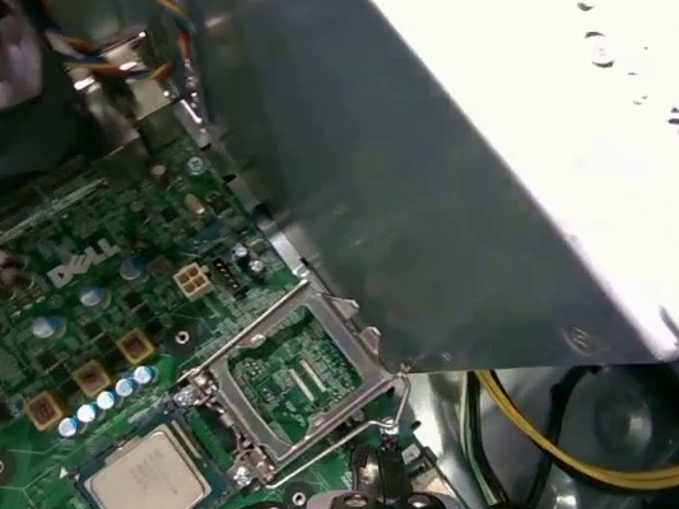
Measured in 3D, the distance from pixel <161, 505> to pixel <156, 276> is 8.3 cm.
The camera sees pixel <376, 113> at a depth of 9.4 cm.
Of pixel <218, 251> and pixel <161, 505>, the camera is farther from pixel <218, 251>.
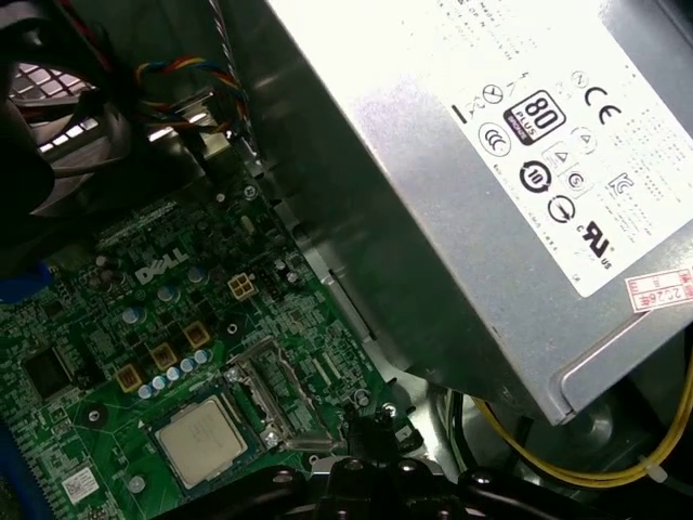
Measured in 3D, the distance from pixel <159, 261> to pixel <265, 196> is 6.4 cm.
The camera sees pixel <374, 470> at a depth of 10.7 cm.
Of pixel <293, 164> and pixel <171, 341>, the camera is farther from pixel <171, 341>.
